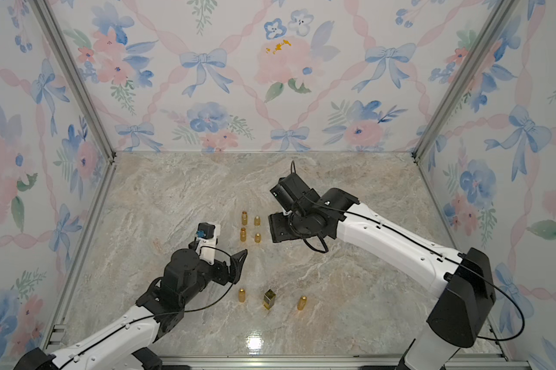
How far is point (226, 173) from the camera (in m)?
1.175
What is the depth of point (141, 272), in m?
0.936
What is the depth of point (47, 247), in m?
0.896
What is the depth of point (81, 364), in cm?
46.0
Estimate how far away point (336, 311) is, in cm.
86.8
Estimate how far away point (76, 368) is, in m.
0.457
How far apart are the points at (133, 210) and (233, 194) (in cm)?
33.8
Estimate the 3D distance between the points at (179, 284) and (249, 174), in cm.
60.7
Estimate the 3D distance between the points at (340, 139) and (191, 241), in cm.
67.1
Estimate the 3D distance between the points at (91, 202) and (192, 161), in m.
0.386
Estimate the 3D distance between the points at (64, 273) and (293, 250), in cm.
69.7
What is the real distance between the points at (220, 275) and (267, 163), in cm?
57.1
